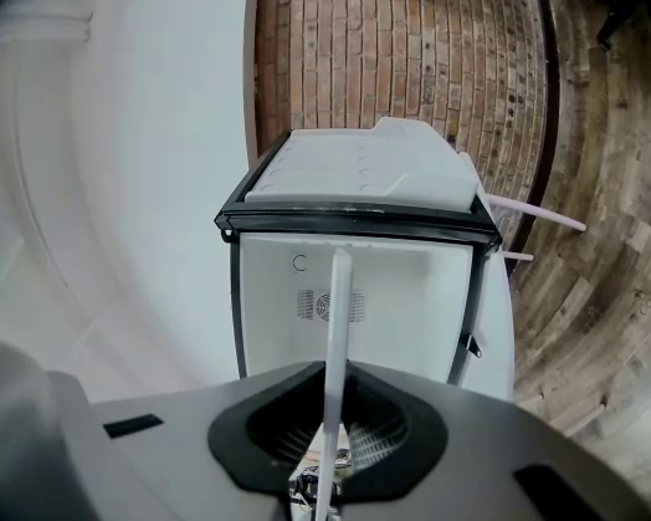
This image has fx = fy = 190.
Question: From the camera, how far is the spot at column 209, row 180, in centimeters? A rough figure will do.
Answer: 72 cm

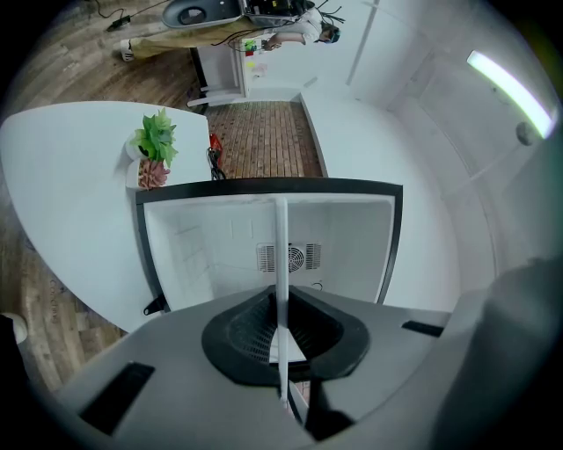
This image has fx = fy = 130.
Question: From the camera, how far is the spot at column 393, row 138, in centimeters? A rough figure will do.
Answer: 119 cm

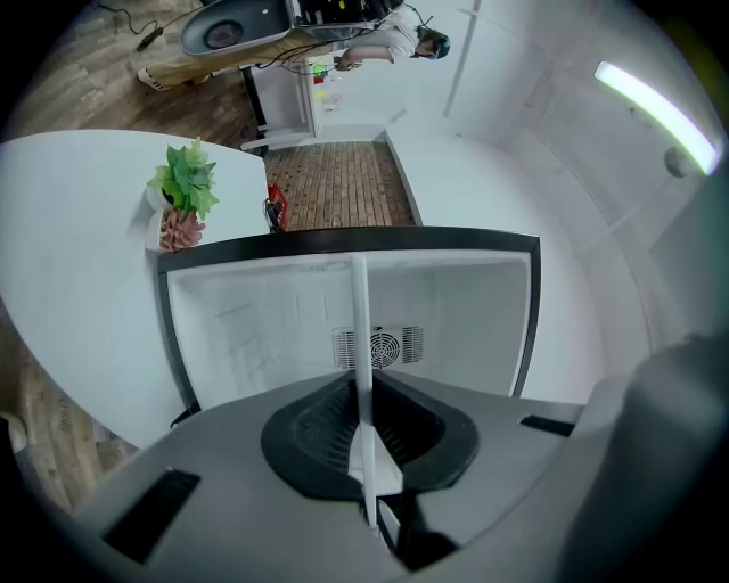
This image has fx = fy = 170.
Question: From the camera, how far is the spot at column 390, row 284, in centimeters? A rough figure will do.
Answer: 35 cm

